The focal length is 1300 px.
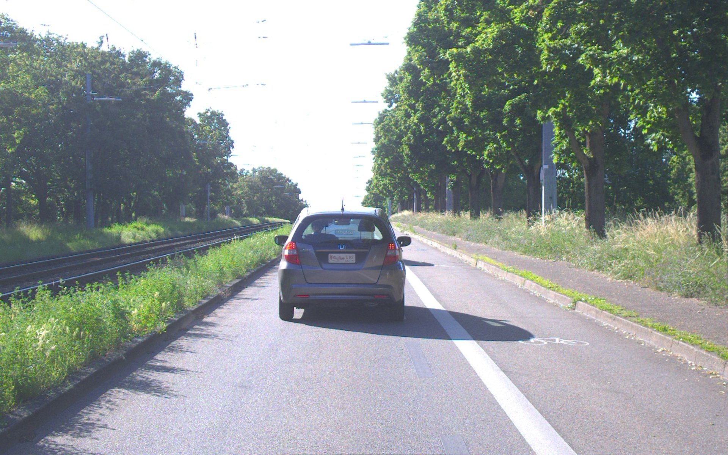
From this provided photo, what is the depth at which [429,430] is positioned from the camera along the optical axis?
8969 mm

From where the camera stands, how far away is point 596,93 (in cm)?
3015

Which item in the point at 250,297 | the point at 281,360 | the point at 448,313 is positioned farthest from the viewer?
the point at 250,297

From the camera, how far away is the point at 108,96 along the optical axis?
76.0 metres

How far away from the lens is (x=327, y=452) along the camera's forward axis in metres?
8.12

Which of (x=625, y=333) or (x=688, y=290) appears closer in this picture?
(x=625, y=333)

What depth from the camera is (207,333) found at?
15.5m

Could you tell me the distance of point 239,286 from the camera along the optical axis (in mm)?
22516

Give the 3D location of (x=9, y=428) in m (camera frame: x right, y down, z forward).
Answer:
(-2.20, 1.27, 8.11)

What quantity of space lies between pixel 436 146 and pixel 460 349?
2249 inches

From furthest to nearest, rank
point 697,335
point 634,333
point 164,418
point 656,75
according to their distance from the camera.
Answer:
1. point 656,75
2. point 634,333
3. point 697,335
4. point 164,418

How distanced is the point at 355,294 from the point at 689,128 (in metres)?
10.5

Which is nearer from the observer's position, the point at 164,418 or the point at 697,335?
the point at 164,418

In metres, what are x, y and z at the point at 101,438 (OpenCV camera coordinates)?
(-1.72, 1.42, 8.61)

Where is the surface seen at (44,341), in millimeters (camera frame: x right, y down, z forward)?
(-2474, 923, 10135)

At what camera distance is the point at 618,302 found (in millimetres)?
19030

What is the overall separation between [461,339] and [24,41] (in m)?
41.0

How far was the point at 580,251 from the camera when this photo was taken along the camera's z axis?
33.3 m

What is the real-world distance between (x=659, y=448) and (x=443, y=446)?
4.64ft

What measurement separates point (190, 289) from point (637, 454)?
9.65m

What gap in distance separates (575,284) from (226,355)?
11695 mm

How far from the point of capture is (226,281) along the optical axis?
20.3m
